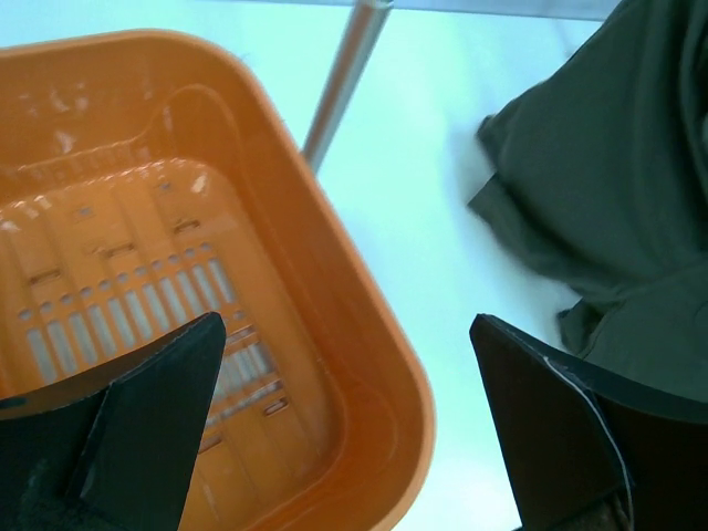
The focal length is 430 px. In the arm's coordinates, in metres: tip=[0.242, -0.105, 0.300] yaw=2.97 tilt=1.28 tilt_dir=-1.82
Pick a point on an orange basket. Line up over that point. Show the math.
Orange basket: pixel (163, 201)
Where the gripper would land: (270, 402)
Offset right in the image ≈ -0.123 m
Offset up in the image ≈ 0.186 m
Image right, in the arm's axes = (cos(yaw), sin(yaw)) = (cos(2.97), sin(2.97)) = (-0.985, 0.171)
Image up, in the arm's axes = (-sin(yaw), cos(yaw)) = (-0.171, -0.985)
Move = offset right × image right + offset up × image up = -0.123 × (-0.985, 0.171) + 0.186 × (-0.171, -0.985) = (0.089, -0.204) m
Goal = tip + move = (0.242, -0.105) + (0.089, -0.204) = (0.331, -0.309) m
Distance to move = √(0.089² + (-0.204)²) = 0.223 m
Lined up before the move (within 0.02 m)? 0.223 ≥ 0.02, so no
